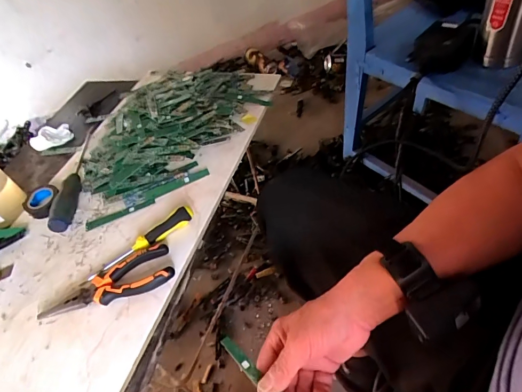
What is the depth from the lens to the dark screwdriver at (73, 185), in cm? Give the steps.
Opposite edges: (91, 127), (55, 233)
Physical span across the view ≈ 18.0 cm
Apparent span = √((91 - 55)² + (233 - 127)²) = 112 px
Focal length ≈ 370 px
Depth = focal length · physical span / apparent span = 370 · 18.0 / 112 = 59.5 cm
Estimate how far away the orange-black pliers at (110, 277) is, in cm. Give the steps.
Opposite edges: (37, 318), (173, 267)
Physical span across the view ≈ 17.6 cm
Apparent span = √((173 - 37)² + (318 - 267)²) = 145 px
Depth = focal length · physical span / apparent span = 370 · 17.6 / 145 = 44.9 cm
